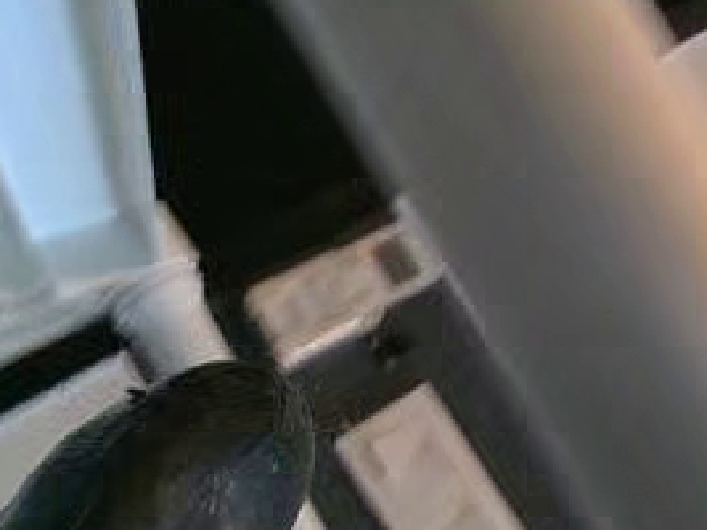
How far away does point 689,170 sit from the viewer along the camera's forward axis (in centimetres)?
9.4

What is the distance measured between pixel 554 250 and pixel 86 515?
0.155 ft

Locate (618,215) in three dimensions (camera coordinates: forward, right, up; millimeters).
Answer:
(93, 24, 4)

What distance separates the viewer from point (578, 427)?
99mm

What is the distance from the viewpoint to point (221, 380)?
0.291ft

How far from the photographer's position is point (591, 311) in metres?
0.10

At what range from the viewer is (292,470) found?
0.10 meters

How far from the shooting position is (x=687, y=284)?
0.301ft

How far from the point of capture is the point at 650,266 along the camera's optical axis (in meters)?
0.09

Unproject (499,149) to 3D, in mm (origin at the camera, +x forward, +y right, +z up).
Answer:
(99, 14, 11)

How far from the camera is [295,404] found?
3.84 inches

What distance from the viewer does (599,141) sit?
0.311 feet

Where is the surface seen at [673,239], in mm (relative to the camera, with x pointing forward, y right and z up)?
(92, 29, 2)
